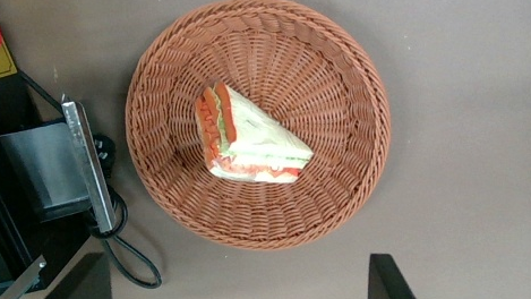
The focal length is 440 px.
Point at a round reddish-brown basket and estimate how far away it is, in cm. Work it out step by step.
Pixel: (281, 53)
Edges: (127, 122), (390, 122)
Size in the image = 390 − 127 = 263 px
Actual size ≈ 29.0 cm
Distance = focal length × actual size ÷ size in the image = 440 × 29.0 ÷ 263 = 48.5 cm
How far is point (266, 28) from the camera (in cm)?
49.6
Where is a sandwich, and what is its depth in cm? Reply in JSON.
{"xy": [246, 144], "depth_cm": 41.9}
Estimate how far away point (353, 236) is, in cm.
57.7
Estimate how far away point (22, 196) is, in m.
0.485
